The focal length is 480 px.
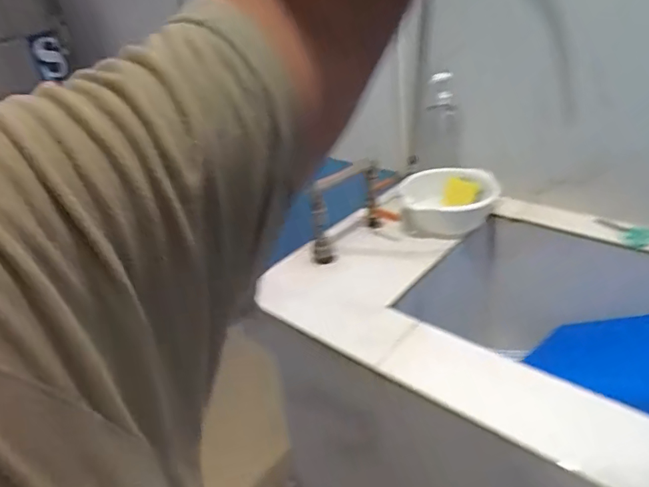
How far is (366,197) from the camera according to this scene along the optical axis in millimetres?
1115

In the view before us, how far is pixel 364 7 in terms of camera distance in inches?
8.01

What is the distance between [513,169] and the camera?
111.2 cm

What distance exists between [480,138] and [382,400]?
668 mm

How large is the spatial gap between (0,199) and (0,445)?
2.82 inches

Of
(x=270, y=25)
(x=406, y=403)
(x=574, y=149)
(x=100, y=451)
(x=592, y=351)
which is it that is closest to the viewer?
(x=100, y=451)

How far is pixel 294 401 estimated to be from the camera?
2.935 feet

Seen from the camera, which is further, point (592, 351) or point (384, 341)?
point (592, 351)

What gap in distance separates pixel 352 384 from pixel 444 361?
15.8 centimetres

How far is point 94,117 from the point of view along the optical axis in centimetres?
17.1

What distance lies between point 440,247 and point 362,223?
0.190 metres

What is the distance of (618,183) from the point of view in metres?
1.018

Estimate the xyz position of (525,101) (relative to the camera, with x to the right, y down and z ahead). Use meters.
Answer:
(0.437, -0.310, 1.052)

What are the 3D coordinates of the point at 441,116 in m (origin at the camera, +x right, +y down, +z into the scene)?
(0.275, -0.299, 1.139)

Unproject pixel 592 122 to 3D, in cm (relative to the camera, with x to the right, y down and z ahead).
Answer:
(56.5, -25.5, 101.8)

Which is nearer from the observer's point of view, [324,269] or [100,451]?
[100,451]

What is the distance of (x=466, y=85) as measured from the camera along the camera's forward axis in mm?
1075

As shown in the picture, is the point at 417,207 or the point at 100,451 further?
the point at 417,207

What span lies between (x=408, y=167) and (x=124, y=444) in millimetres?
1085

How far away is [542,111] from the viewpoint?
1.051 m

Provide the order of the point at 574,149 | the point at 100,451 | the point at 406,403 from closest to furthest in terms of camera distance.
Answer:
1. the point at 100,451
2. the point at 406,403
3. the point at 574,149

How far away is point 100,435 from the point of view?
162 mm

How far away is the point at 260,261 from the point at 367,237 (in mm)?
243
